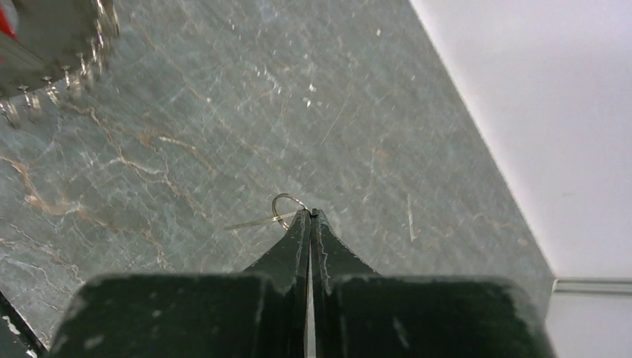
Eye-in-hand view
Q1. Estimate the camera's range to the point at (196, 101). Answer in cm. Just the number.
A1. 32.4

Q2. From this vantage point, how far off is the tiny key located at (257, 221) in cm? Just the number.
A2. 33.2

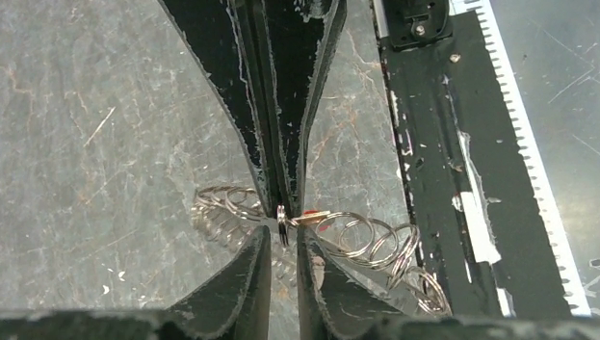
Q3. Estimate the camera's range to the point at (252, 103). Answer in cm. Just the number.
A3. 10.9

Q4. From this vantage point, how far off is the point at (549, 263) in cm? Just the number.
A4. 36.9

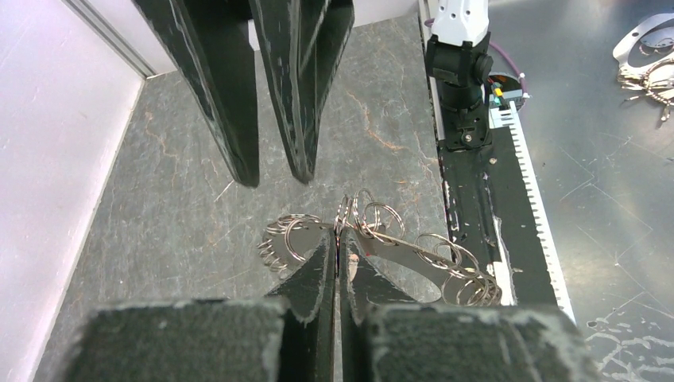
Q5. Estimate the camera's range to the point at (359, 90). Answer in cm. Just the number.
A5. 67.2

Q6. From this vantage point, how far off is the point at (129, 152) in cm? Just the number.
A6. 77.7

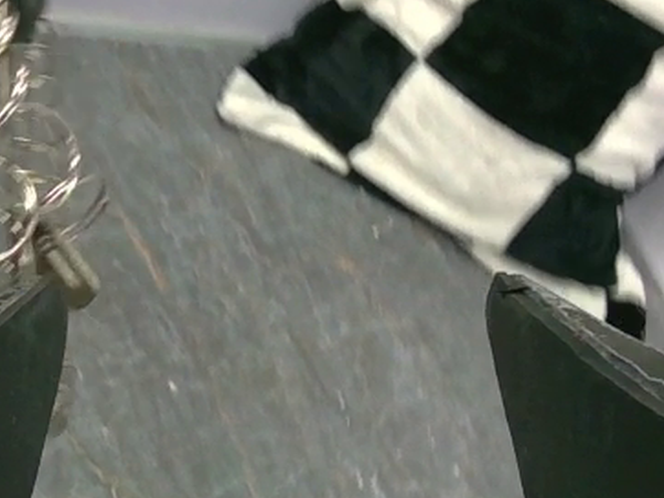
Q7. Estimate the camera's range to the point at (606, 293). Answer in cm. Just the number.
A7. 79.1

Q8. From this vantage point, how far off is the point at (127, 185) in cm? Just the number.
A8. 65.0

